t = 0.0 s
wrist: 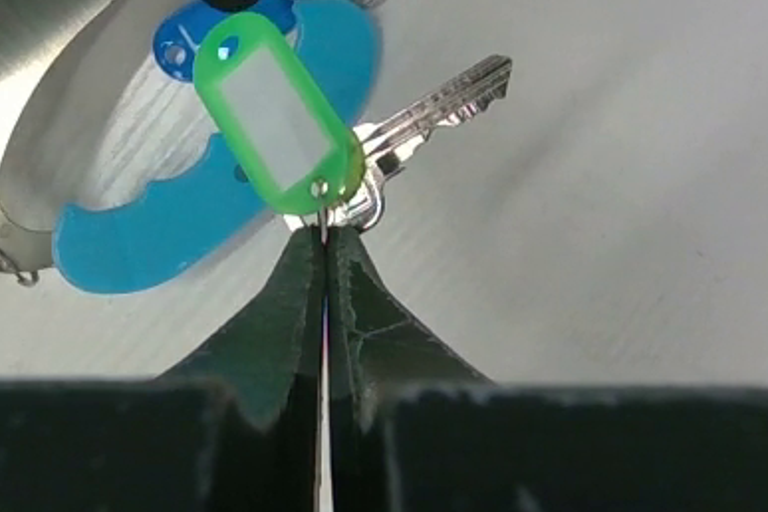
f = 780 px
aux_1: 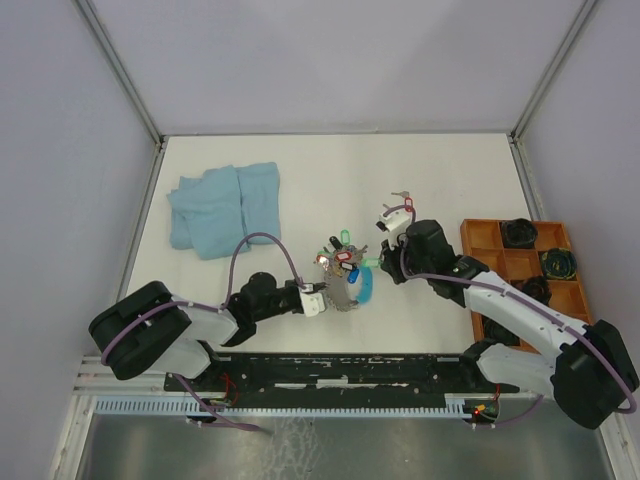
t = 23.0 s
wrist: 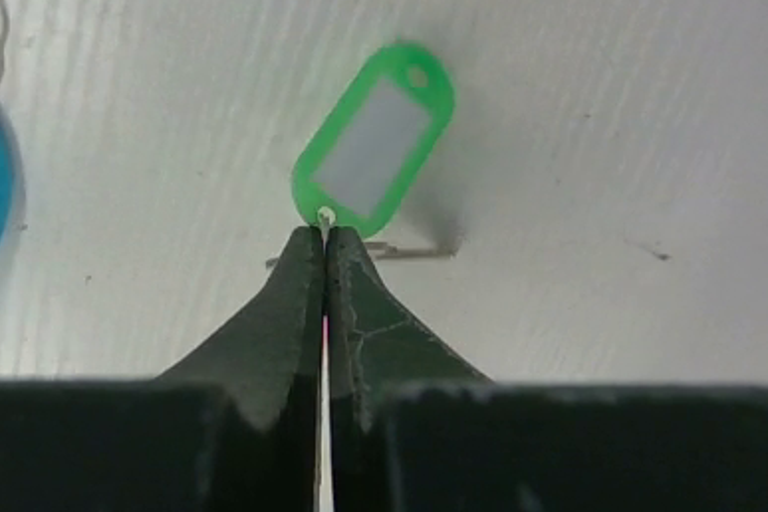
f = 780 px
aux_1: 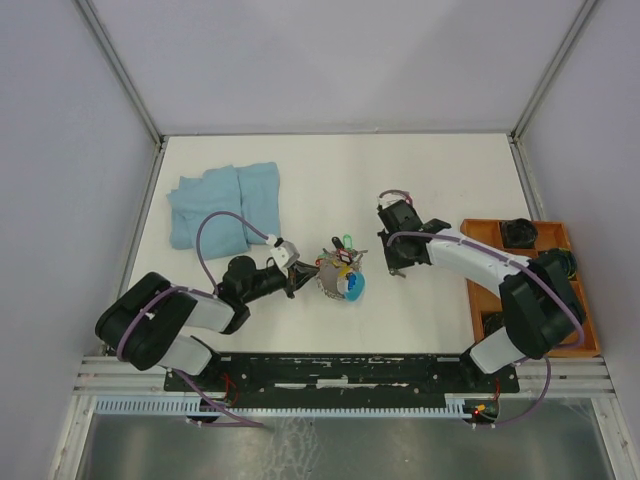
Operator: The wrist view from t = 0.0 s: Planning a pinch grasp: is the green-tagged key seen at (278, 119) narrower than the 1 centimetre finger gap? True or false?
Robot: False
